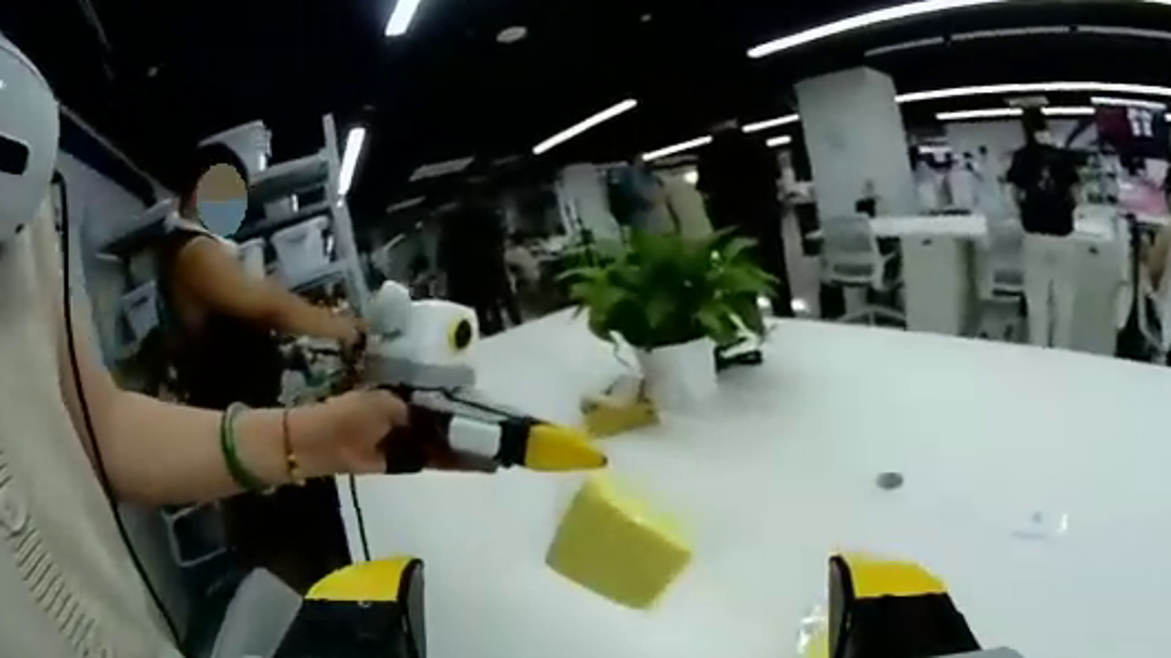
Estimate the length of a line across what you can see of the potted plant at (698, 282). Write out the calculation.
Physical size ≈ 28.2 cm
Edge pixels: (628, 341), (746, 242)
Size in the image = sqrt((746 - 628)^2 + (341 - 242)^2) = 154 px
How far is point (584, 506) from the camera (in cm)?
28.7
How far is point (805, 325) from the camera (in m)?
1.194
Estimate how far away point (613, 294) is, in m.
0.812
